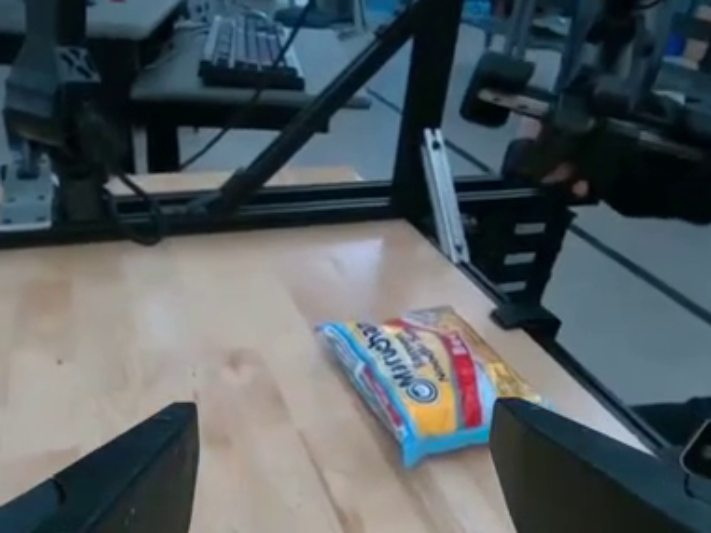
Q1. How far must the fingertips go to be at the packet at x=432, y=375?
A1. ~12.0 in.

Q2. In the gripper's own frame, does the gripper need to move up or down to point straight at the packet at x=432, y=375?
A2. Down.

